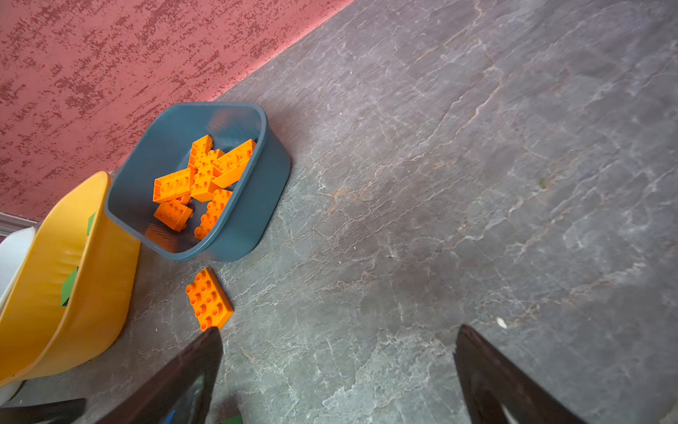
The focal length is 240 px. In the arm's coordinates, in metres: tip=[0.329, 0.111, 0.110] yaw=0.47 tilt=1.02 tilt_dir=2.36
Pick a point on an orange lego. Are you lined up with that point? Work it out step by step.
Orange lego: pixel (210, 304)
Spot straight below the gripper: (394, 339)
Offset right in the image ≈ -0.181 m
Offset up in the image ≈ 0.030 m
Image right, in the arm's axes = (cos(yaw), sin(yaw)) = (cos(0.47), sin(0.47)) = (0.892, 0.453)
Image up, in the arm's axes = (-sin(yaw), cos(yaw)) = (-0.453, 0.892)
Move = offset right * image right + offset up * image up = -0.181 * (0.892, 0.453) + 0.030 * (-0.453, 0.892) = (-0.175, -0.055) m
New position = tip + move = (0.329, 0.111) + (-0.175, -0.055) = (0.154, 0.056) m
Length of the move = sqrt((-0.175)^2 + (-0.055)^2) = 0.183 m
Lined up (within 0.02 m)? 0.183 >= 0.02, so no
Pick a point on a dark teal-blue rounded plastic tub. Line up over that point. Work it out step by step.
Dark teal-blue rounded plastic tub: pixel (234, 122)
Spot straight below the gripper: (394, 339)
Offset right in the image ≈ -0.163 m
Offset up in the image ≈ 0.227 m
Image right, in the arm's axes = (cos(yaw), sin(yaw)) = (cos(0.47), sin(0.47)) = (0.892, 0.453)
Image up, in the arm's axes = (-sin(yaw), cos(yaw)) = (-0.453, 0.892)
Move = offset right * image right + offset up * image up = -0.163 * (0.892, 0.453) + 0.227 * (-0.453, 0.892) = (-0.248, 0.129) m
New position = tip + move = (0.329, 0.111) + (-0.248, 0.129) = (0.081, 0.240) m
Length of the move = sqrt((-0.248)^2 + 0.129^2) = 0.280 m
Lined up already (within 0.02 m)? 0.280 >= 0.02, so no
